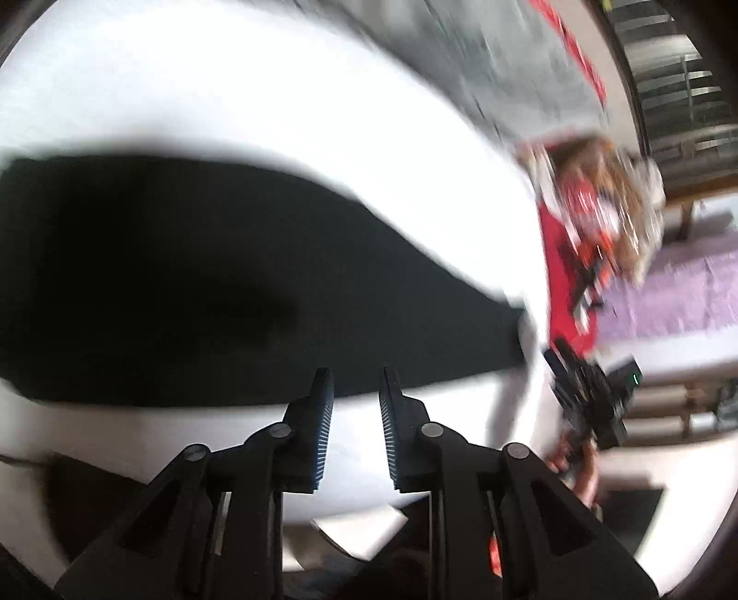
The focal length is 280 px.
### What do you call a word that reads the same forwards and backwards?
A palindrome

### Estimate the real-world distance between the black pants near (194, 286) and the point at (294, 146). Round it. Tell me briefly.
Around 13 cm, point to point.

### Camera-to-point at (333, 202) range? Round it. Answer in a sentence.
Its depth is about 20 cm.

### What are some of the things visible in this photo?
Gripper jaws, dark cloth, white surface, grey fabric, another gripper

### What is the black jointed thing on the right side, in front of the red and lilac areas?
It looks like another black gripper, with a hand beside it.

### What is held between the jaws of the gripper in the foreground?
Nothing

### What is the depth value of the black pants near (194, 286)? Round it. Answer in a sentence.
The camera is 13 cm from the black pants near (194, 286).

